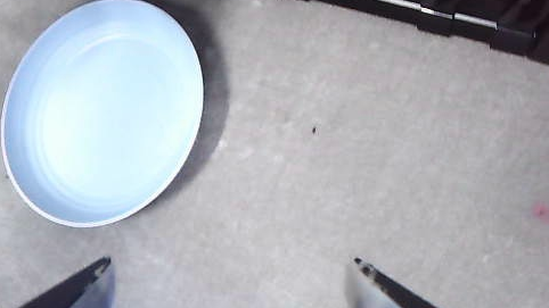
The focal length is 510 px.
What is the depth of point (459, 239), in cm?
34.3
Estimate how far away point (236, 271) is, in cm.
39.4
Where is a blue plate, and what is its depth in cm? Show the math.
Pixel: (101, 111)
Edges: (49, 218), (155, 7)
Apparent span = sqrt((155 - 49)^2 + (218 - 7)^2) = 236 px
True span: about 20.1 cm
Distance from the camera = focal length * true span / apparent span = 510 * 20.1 / 236 = 43.4 cm
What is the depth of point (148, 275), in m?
0.42
